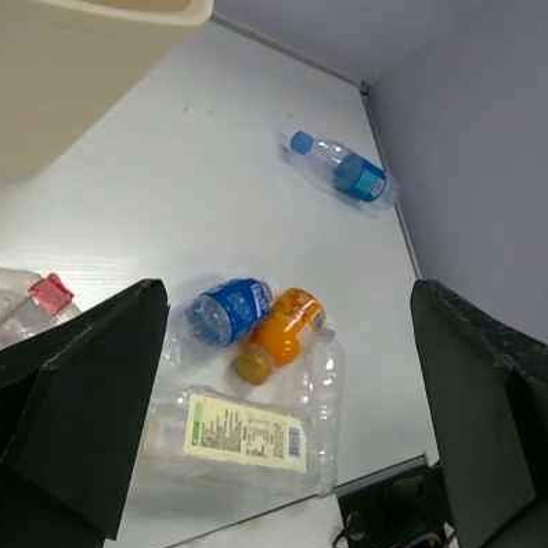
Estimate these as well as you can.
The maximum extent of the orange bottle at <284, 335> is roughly 123 mm.
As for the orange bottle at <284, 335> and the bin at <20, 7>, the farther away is the orange bottle.
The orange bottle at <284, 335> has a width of 54 mm.
